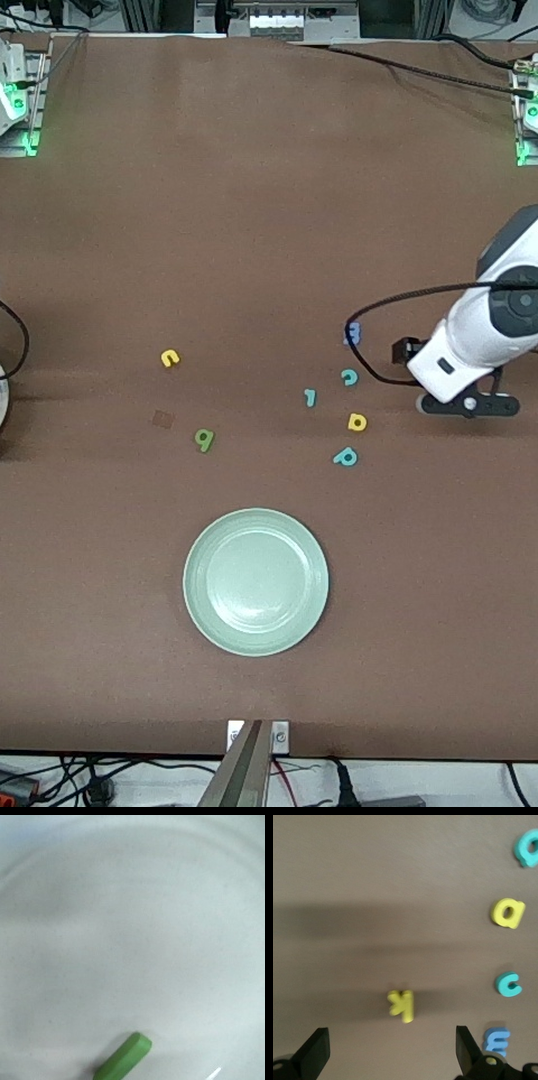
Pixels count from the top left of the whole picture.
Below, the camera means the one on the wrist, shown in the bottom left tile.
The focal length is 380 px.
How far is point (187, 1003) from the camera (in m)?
0.168
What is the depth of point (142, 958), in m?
0.157
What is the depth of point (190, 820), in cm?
13.0
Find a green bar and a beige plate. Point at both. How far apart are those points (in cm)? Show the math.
Green bar: at (122, 1062), depth: about 17.2 cm
Beige plate: at (233, 905), depth: about 15.1 cm
Difference across the image: about 7.8 cm
Depth difference = 17.2 - 15.1 = 2.1 cm
Total distance = sqrt(difference across the image^2 + depth difference^2) = sqrt(7.8^2 + 2.1^2) = 8.1 cm
